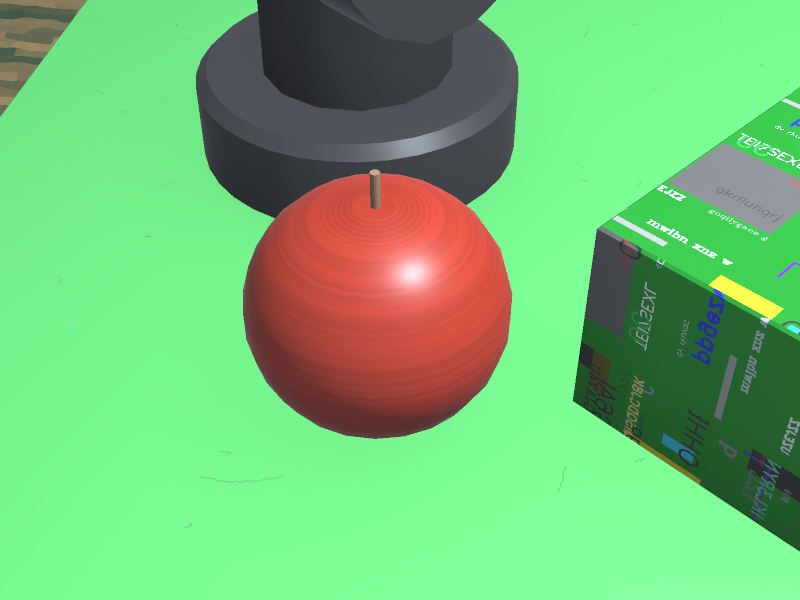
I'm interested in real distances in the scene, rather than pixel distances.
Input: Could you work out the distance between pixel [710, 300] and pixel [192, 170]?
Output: Roughly 208 millimetres in a straight line.
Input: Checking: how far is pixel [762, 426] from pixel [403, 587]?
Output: I get 94 millimetres.
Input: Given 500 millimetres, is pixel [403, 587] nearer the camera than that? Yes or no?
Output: Yes
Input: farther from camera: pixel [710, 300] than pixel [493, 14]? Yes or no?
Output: No
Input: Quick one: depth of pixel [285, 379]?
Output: I'd say 285 millimetres.
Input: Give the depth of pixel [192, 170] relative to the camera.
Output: Roughly 408 millimetres.
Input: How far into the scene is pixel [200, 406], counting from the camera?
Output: Close to 323 millimetres.
